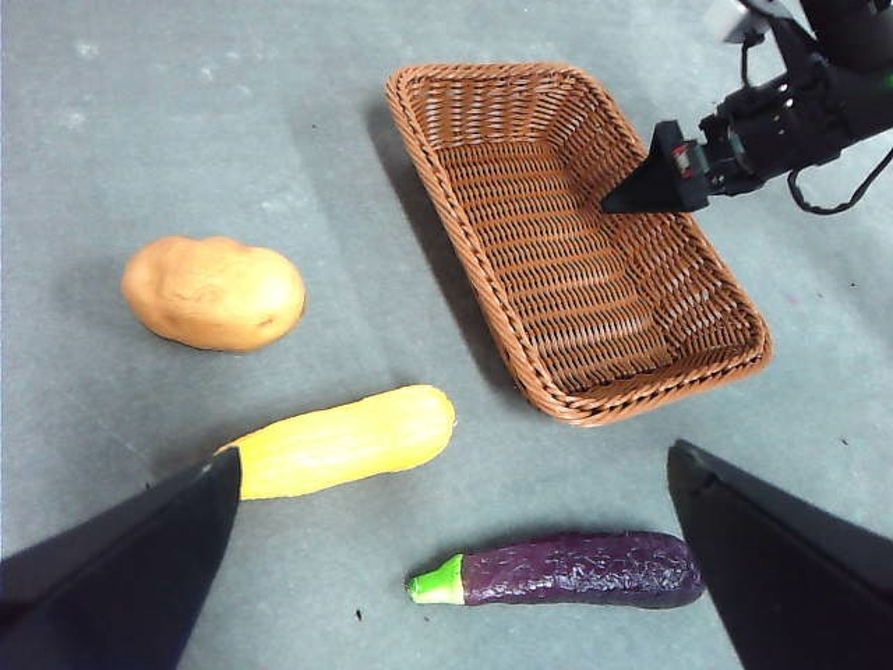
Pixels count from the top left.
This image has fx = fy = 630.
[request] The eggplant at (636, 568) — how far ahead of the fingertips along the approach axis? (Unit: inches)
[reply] 6.4 inches
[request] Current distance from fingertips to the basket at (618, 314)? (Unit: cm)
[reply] 36.7 centimeters
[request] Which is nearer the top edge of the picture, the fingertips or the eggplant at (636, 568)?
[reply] the fingertips
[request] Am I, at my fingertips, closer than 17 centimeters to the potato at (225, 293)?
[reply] no
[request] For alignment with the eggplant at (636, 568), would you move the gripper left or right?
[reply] right
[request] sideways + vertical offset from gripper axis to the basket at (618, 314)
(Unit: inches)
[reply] 4.8 inches right; 3.1 inches down
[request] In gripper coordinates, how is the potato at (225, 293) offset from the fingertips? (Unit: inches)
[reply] 4.8 inches left; 0.9 inches down; 8.0 inches forward
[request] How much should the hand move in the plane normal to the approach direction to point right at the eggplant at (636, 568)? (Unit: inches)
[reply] 3.8 inches right; 6.5 inches down
